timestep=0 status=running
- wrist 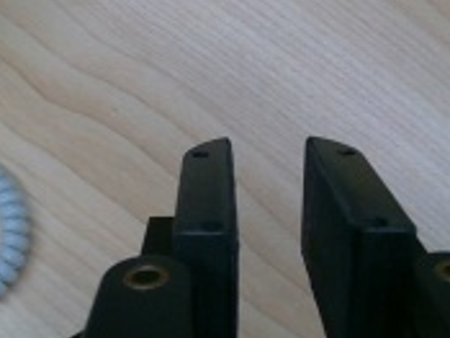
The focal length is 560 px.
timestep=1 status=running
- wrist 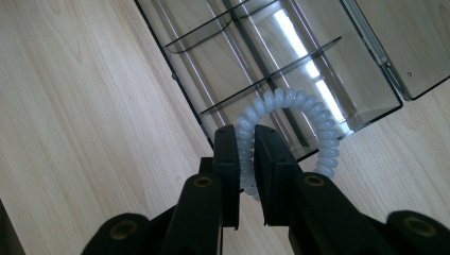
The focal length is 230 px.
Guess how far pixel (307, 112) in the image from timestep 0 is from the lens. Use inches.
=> 8 inches
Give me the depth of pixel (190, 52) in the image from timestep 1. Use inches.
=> 8 inches
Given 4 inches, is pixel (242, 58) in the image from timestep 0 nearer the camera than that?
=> nope
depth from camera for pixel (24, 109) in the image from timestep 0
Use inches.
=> 8 inches
